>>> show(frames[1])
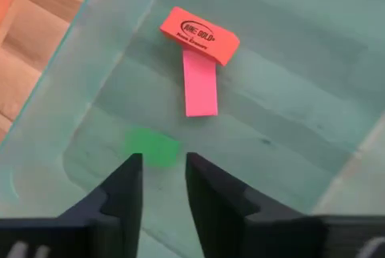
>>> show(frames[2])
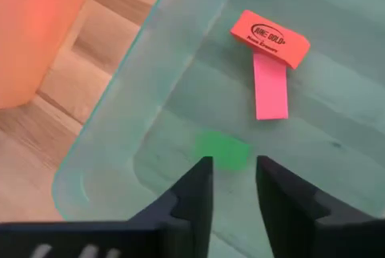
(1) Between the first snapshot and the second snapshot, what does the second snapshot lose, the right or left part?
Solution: right
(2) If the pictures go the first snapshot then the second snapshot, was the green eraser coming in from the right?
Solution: no
